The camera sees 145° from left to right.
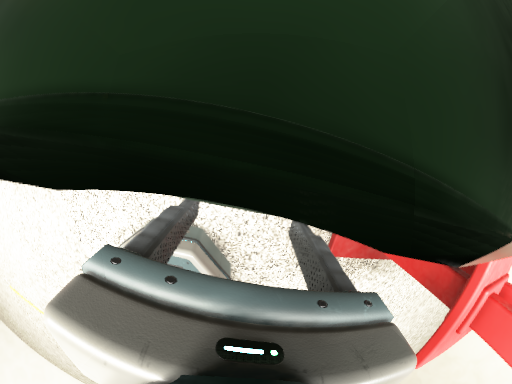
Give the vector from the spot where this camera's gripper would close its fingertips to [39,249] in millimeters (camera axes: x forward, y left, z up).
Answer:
(620, 1591, -402)

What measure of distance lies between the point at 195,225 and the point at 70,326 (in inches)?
35.61

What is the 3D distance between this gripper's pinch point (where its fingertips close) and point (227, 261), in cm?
76.3

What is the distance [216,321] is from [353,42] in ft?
0.309

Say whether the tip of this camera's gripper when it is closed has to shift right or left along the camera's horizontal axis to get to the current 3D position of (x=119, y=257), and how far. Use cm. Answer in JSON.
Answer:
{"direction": "left", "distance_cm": 4.3}

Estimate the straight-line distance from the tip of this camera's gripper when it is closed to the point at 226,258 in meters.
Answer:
0.813

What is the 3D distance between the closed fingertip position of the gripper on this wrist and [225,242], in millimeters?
765

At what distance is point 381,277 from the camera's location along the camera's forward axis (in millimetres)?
1109

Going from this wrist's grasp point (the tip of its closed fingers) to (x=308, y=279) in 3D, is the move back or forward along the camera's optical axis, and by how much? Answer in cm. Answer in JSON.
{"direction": "back", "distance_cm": 7.5}

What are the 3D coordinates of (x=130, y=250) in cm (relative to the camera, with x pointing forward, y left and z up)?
(8.5, 6.3, -2.9)

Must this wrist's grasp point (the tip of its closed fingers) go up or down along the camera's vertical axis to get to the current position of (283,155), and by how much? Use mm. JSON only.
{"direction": "up", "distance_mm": 32}

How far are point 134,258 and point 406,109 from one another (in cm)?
11.4

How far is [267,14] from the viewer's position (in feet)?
0.134

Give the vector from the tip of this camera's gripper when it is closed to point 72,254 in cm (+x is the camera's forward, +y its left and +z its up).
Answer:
(65.7, 115.5, -37.3)

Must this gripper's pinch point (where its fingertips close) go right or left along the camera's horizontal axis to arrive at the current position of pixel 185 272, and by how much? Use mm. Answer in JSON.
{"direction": "left", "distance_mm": 16}

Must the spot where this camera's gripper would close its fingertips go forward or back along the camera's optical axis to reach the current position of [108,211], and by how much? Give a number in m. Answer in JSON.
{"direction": "forward", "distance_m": 0.629}

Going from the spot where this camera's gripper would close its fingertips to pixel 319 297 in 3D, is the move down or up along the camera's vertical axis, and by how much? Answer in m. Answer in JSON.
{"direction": "down", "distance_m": 0.019}

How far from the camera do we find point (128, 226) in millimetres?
864

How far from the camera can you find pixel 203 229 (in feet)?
2.965

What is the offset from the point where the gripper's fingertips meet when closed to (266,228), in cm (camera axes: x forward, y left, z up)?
(72.6, -6.0, -14.6)
